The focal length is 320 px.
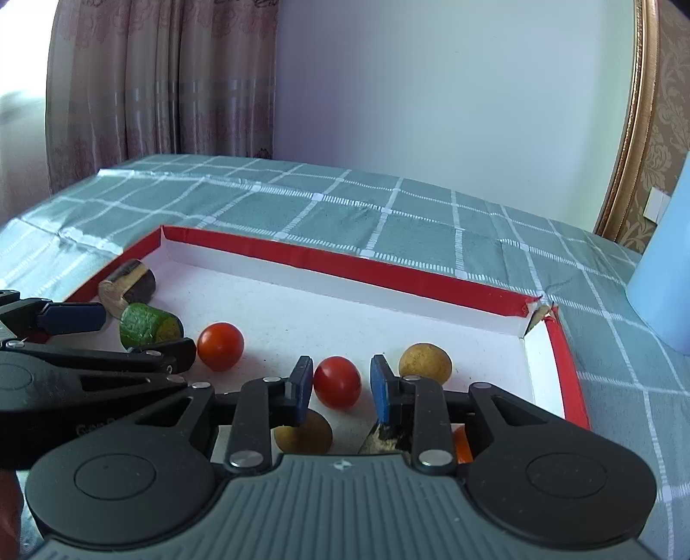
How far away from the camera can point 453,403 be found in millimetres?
87

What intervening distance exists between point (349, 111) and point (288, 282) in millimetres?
989

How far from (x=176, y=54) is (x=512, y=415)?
112.7 centimetres

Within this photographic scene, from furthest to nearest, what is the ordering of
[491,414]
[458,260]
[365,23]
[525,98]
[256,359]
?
[365,23] → [525,98] → [458,260] → [256,359] → [491,414]

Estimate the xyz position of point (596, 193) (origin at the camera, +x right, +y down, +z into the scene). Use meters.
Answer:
(0.757, -0.282, 0.706)

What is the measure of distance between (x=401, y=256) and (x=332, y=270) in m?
0.101

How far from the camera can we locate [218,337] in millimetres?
166

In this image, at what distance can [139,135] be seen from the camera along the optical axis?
2.324 feet

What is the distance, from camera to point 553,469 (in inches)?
1.79

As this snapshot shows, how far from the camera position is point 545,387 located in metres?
0.168

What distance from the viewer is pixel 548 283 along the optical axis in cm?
29.4

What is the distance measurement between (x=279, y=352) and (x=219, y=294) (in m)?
0.075

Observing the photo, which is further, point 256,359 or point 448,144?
point 448,144

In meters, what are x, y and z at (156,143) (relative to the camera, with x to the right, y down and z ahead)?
(-0.551, -0.429, 0.773)

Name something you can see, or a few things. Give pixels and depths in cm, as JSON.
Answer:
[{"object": "tomato", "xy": [337, 381], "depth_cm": 13.0}]

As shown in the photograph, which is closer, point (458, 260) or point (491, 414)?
point (491, 414)

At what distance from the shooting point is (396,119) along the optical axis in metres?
0.952

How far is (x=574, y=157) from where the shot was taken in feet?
2.307
